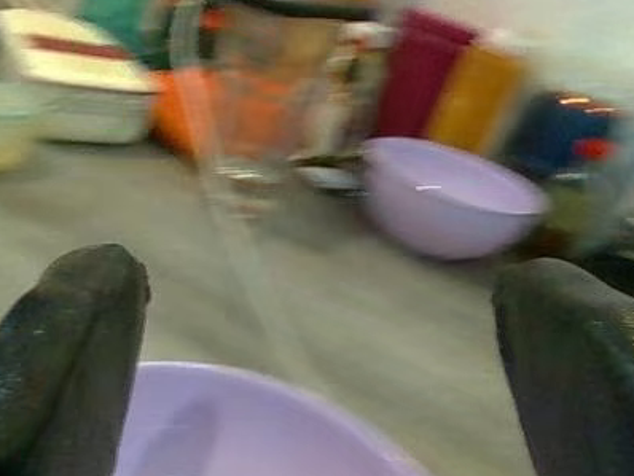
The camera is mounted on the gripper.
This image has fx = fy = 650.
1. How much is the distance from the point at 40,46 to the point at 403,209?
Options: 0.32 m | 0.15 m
0.32 m
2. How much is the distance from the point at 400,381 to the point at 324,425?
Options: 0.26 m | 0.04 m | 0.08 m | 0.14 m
0.14 m
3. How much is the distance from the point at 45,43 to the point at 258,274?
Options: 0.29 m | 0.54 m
0.29 m
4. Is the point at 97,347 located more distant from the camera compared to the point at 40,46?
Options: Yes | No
No
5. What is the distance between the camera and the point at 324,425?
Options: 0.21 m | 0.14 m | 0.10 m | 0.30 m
0.21 m
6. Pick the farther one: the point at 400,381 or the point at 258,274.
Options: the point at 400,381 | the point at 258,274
the point at 258,274
